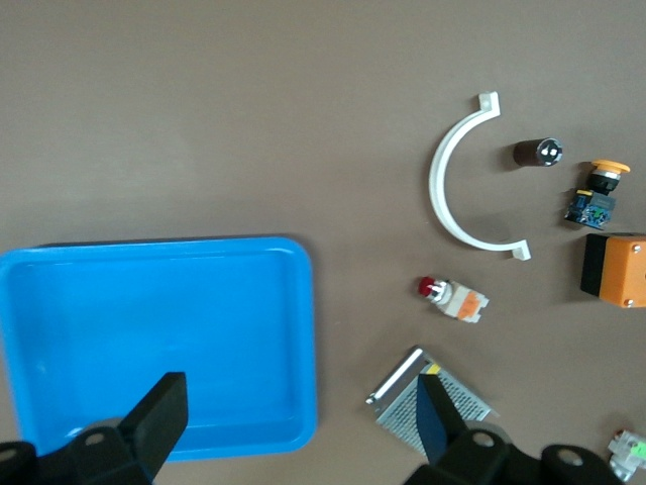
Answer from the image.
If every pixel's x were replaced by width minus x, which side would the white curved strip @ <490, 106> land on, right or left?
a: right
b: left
b

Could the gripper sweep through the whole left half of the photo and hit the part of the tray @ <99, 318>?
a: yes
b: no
a

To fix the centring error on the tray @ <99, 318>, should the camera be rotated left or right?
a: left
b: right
a

